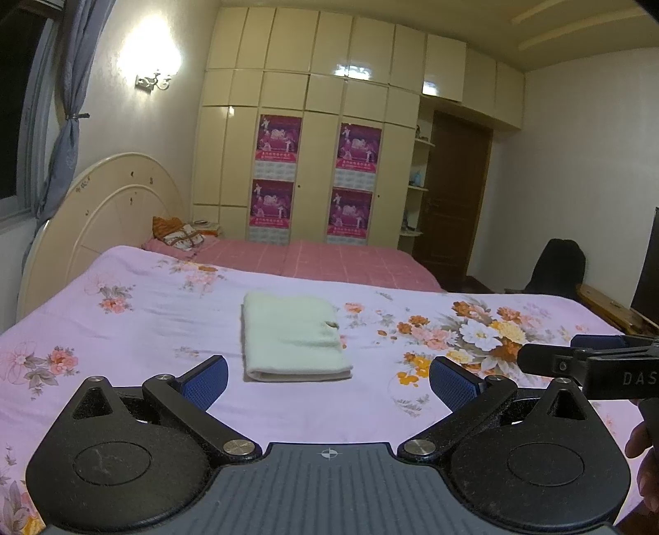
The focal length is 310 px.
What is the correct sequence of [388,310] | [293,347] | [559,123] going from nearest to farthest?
[293,347] → [388,310] → [559,123]

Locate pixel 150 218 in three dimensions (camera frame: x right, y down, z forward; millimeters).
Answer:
(-1248, -459, 1801)

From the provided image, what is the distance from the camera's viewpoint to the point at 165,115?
1.751 metres

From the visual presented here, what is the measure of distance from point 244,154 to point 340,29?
1.638 metres

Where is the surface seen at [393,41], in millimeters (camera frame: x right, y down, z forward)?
(660, -2482, 2290)

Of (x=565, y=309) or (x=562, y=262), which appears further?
(x=562, y=262)

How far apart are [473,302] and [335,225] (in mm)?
2244

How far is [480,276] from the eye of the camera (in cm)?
349.3

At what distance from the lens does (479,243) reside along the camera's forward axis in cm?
352.2

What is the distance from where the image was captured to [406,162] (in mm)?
2808

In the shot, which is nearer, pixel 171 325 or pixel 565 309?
pixel 171 325

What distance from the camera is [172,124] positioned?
1907 mm

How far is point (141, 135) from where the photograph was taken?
1.506m

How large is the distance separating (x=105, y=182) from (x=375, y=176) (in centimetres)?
238.4

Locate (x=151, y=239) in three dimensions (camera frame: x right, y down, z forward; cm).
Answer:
(-125.7, -31.7, 185.0)

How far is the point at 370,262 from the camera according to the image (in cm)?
215.3

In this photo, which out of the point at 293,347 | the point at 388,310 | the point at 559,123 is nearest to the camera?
the point at 293,347

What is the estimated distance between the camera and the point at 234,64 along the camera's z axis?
7.336 feet

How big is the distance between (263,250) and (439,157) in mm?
2374

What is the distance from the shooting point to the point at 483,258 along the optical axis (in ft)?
11.324

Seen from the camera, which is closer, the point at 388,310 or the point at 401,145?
the point at 388,310

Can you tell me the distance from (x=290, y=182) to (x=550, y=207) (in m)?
2.633

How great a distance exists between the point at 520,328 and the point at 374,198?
240.7 cm
